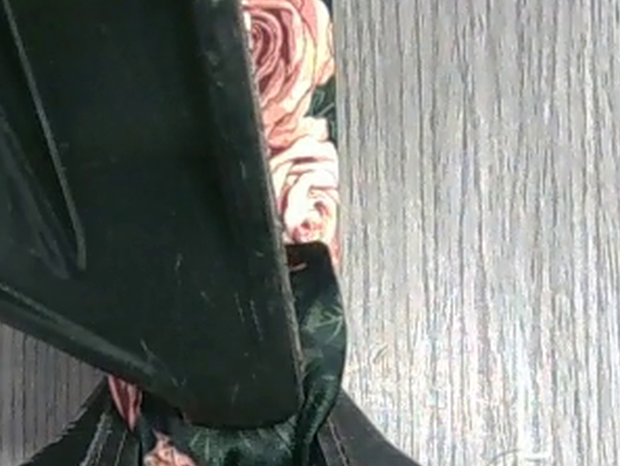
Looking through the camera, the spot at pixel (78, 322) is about 9.6 cm away.
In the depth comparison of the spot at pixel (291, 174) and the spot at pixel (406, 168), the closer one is the spot at pixel (291, 174).
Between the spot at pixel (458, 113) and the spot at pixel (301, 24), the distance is 4.3 cm.
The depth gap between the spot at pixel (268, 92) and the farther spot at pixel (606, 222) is 3.2 cm.
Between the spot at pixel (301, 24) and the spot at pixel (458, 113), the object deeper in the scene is the spot at pixel (458, 113).
